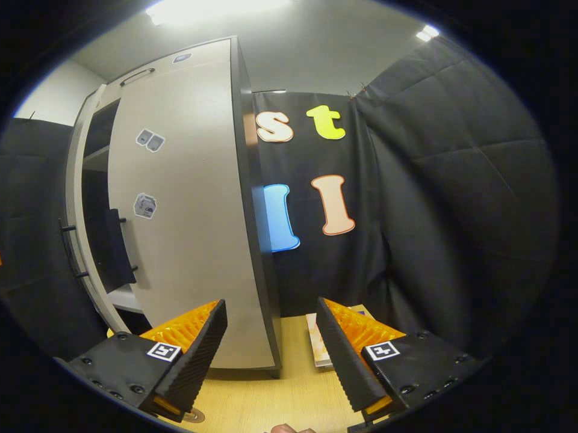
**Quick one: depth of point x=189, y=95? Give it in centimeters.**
23.8 cm

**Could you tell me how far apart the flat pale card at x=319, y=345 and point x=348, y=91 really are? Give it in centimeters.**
159.0 cm

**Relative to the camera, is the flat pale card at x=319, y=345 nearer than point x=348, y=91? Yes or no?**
Yes

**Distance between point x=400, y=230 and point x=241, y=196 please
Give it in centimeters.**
78.2 cm

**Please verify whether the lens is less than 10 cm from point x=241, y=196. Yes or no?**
No

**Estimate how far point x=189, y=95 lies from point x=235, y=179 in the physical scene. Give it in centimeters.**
20.3 cm

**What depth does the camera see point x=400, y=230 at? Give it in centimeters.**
78.1 cm

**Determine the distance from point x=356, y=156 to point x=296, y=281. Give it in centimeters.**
80.1 cm

